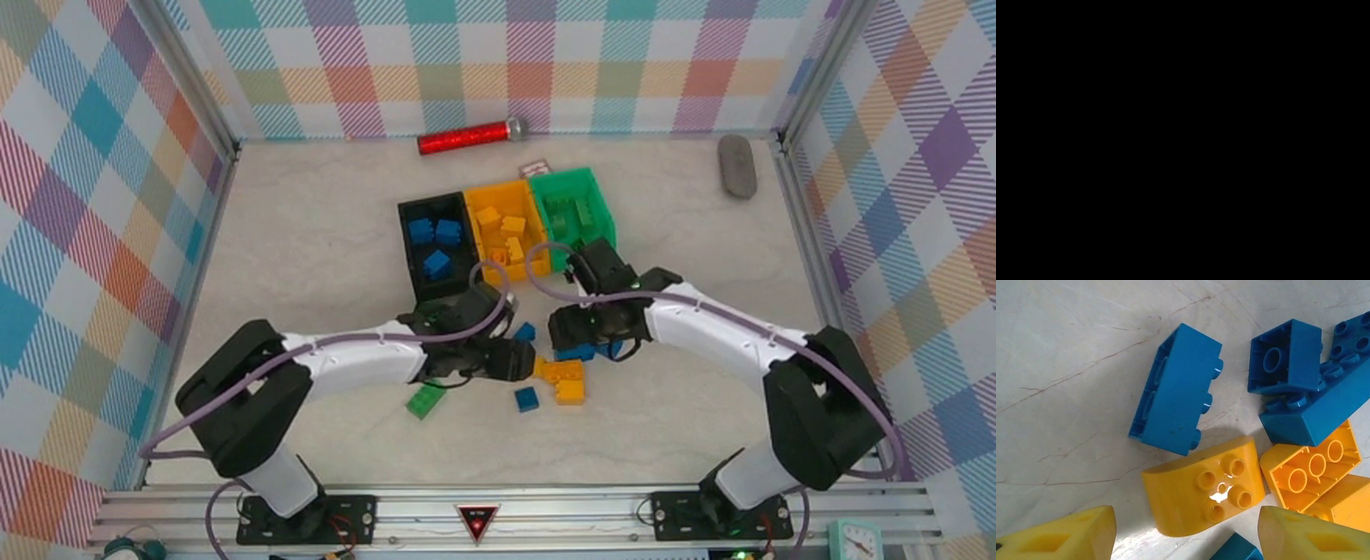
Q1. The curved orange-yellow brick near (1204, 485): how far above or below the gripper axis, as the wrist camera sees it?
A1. 0.1 inches up

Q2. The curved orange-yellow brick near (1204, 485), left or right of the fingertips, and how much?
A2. 0.3 inches right

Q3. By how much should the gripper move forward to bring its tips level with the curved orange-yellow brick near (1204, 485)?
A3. 0.7 inches

